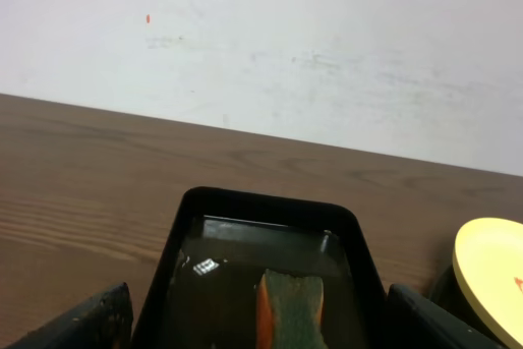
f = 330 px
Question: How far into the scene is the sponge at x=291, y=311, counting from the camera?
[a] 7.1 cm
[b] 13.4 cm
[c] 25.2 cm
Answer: c

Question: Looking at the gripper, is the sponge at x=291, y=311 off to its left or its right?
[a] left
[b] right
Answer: b

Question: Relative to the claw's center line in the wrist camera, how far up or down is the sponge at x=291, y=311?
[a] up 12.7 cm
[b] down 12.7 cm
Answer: b

